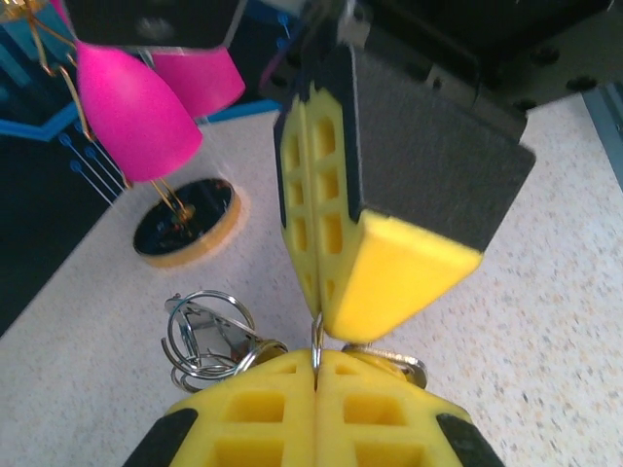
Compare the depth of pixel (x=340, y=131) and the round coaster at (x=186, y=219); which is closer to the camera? Pixel (x=340, y=131)
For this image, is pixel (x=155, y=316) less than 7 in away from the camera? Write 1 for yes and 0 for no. 0
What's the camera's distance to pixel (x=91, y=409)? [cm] ~36.6 cm
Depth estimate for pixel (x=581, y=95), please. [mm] ~445 mm
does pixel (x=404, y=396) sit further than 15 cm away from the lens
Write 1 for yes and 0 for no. 0
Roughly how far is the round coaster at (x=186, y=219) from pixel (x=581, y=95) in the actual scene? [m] ~0.513 m
